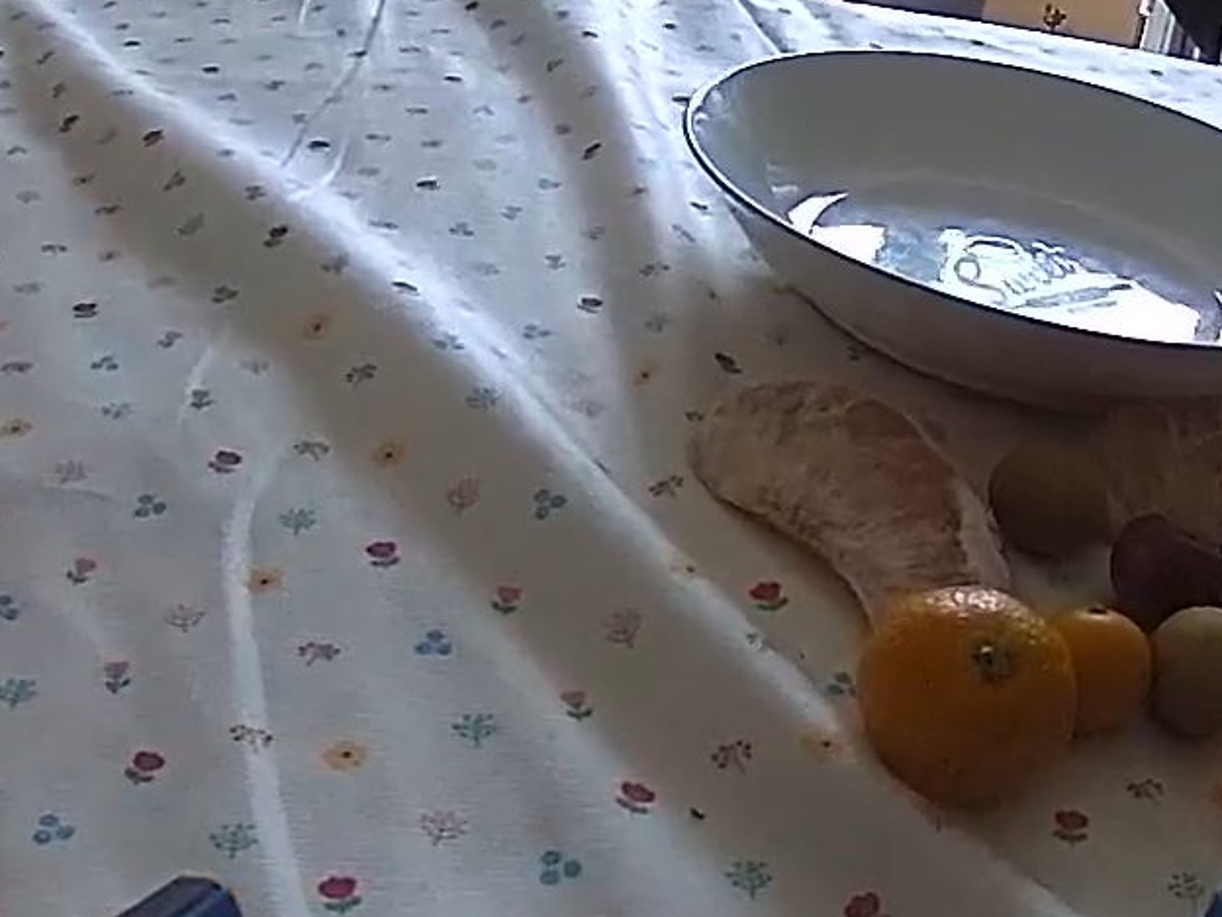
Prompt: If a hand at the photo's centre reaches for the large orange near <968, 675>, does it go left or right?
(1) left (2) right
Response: (2) right

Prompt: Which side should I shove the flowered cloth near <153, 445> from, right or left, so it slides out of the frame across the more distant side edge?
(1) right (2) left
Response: (2) left

